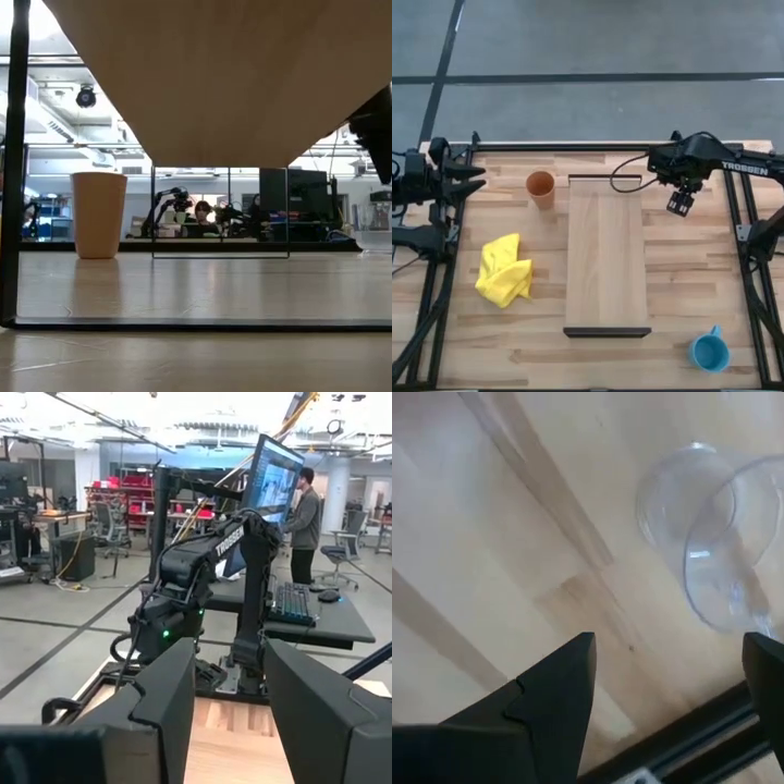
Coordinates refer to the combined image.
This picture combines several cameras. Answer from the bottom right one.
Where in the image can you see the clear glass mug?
(744, 539)

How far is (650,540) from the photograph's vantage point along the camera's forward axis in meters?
0.21

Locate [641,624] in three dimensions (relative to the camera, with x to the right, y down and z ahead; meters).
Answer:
(0.037, 0.024, 0.237)

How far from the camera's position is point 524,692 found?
6.9 centimetres

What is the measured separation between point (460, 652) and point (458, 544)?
0.07 metres

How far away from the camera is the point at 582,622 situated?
231 mm

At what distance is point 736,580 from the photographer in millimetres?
230

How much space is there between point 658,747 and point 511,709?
241mm

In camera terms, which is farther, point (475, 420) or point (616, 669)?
point (616, 669)

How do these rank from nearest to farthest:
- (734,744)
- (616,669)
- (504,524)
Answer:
(504,524) → (616,669) → (734,744)

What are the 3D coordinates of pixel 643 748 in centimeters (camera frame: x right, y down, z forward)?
(4.4, 12.7, 27.7)

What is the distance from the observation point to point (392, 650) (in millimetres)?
225

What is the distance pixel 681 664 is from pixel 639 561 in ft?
0.30

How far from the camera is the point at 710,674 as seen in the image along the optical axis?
0.26m

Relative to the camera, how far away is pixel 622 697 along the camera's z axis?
26.2 centimetres

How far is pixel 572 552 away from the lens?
8.28 inches

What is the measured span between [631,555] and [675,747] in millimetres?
155

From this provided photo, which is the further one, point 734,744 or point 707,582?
point 734,744
